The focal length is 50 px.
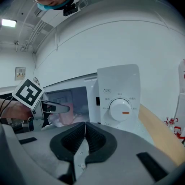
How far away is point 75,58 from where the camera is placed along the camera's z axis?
32.66 inches

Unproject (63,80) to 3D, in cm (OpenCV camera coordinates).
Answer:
(-9.9, -4.2, 17.1)

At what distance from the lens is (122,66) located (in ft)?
0.283

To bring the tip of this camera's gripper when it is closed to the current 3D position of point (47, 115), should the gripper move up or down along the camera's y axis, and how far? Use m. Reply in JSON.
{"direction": "down", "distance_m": 0.021}

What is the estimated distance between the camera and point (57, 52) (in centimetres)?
94.6

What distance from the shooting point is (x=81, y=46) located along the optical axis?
2.507ft

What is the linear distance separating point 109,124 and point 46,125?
0.377 m

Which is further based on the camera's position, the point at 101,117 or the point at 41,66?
the point at 41,66

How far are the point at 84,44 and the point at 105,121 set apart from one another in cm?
109.1

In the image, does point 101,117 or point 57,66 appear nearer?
point 101,117

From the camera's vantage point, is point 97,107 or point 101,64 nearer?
point 97,107

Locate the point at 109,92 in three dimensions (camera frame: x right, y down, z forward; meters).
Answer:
(0.031, 0.000, 0.101)

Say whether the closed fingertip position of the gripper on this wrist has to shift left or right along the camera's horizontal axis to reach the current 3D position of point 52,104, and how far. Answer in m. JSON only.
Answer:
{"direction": "left", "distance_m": 0.106}

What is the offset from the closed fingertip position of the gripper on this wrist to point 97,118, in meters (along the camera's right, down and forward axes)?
(0.035, 0.020, 0.045)

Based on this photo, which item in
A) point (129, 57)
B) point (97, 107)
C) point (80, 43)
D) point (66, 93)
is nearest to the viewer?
point (97, 107)

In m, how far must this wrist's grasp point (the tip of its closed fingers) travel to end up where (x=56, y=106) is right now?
0.106

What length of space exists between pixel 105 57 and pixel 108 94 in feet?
2.519

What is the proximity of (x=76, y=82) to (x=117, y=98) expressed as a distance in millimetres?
120

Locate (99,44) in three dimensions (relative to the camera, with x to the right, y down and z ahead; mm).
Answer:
(116, -708, 673)

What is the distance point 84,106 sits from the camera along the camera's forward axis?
18.18 inches

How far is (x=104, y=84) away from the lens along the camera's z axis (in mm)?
102

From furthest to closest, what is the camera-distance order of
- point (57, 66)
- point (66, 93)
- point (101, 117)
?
point (57, 66) > point (66, 93) > point (101, 117)

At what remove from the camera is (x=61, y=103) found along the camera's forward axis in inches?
15.34

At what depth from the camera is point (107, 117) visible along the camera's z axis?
107mm

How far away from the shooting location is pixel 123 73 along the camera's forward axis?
8.8cm

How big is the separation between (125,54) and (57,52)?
1.351 meters

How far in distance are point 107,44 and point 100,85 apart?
87.5cm
